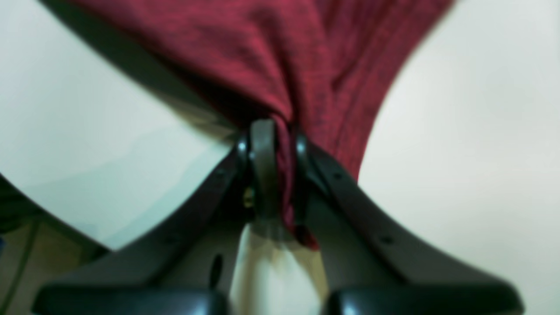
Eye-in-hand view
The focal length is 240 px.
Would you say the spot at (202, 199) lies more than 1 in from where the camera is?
Yes
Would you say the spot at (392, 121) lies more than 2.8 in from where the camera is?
Yes
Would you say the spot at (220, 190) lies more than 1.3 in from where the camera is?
Yes
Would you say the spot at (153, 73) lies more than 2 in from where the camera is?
Yes
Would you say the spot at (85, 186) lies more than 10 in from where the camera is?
No
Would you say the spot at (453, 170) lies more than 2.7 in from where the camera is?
Yes
